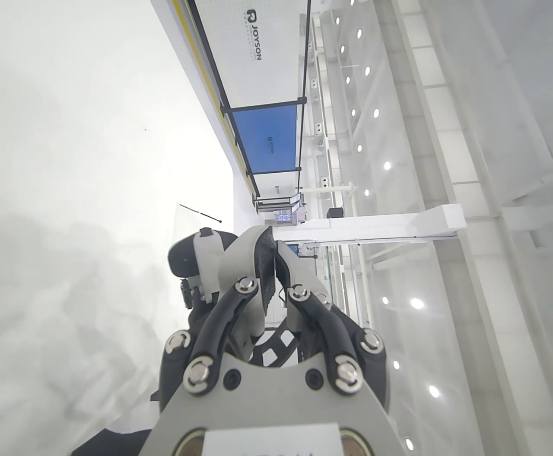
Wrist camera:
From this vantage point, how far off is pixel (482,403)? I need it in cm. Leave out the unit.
247.6
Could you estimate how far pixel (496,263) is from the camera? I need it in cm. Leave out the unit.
258.6
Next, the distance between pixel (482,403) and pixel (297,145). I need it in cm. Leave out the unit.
434.7
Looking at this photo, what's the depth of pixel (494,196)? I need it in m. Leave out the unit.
2.681
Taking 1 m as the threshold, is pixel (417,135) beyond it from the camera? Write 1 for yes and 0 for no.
1
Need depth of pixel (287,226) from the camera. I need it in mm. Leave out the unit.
3974
